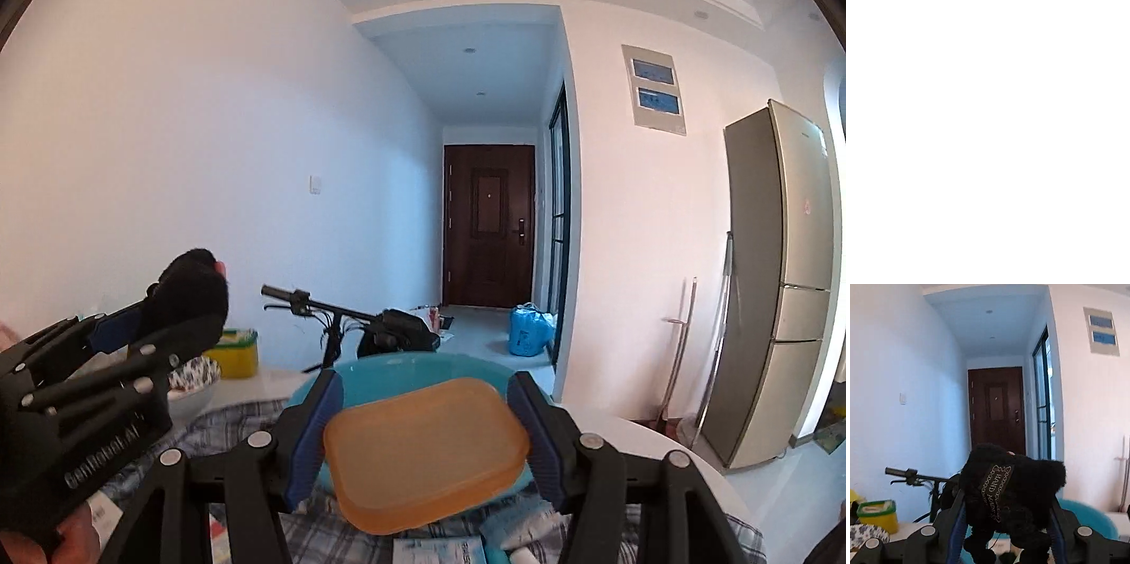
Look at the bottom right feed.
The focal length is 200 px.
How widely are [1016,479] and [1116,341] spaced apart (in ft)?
6.647

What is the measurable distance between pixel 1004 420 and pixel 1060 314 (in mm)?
2983

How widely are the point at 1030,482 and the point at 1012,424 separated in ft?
13.962

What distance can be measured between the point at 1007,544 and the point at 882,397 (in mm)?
1135

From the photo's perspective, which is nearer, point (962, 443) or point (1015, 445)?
point (962, 443)

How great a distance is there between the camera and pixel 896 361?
4.185ft

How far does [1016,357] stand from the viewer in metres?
4.256

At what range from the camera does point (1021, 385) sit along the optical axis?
4.286 metres

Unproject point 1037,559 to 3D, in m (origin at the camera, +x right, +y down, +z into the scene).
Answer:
(0.022, 0.064, 0.075)

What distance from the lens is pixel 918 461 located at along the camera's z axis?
5.357 ft

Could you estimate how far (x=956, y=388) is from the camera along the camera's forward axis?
3241 mm

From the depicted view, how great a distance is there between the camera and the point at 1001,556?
0.342m

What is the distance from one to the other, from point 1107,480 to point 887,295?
238.1 cm

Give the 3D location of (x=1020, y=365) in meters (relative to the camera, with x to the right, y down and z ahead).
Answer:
(0.674, -1.324, 4.262)

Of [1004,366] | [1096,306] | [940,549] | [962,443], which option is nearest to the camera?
[940,549]

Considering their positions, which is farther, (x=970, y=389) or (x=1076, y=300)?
(x=970, y=389)

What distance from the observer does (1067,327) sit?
1.539 metres

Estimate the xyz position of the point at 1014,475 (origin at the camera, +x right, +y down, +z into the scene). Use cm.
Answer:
(1.3, 2.8, 10.2)

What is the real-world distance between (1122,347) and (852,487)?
2.362m

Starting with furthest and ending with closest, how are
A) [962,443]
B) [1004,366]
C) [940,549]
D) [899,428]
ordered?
1. [1004,366]
2. [962,443]
3. [899,428]
4. [940,549]

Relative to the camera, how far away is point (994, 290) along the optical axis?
1.695m

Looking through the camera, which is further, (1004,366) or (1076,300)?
(1004,366)

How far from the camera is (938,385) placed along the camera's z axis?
2301 millimetres
